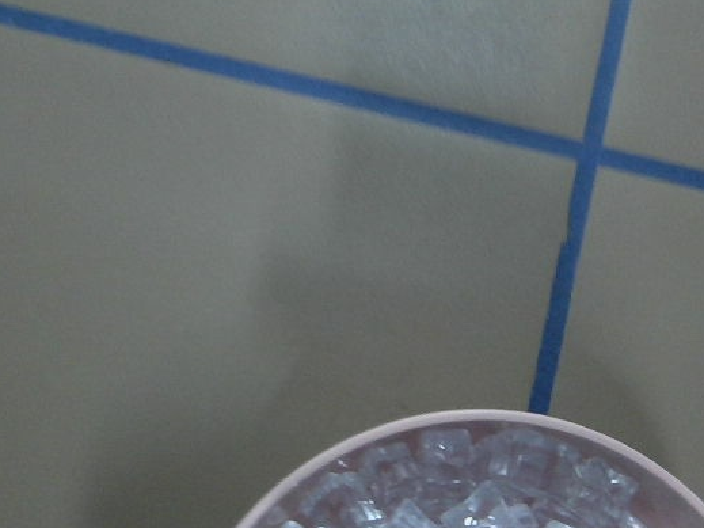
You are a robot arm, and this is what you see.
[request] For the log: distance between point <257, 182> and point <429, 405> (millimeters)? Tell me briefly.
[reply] As the crow flies, point <257, 182> to point <429, 405> is 135 millimeters.
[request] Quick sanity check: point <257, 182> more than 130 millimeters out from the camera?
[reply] Yes
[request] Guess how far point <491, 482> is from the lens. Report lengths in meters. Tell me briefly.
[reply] From the lens, point <491, 482> is about 0.239 meters away.
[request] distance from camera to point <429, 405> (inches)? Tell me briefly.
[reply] From the lens, point <429, 405> is about 11.7 inches away.
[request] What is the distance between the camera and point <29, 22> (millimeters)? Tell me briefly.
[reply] The depth of point <29, 22> is 313 millimeters.
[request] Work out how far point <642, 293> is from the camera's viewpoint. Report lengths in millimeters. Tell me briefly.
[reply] The estimated depth of point <642, 293> from the camera is 302 millimeters.
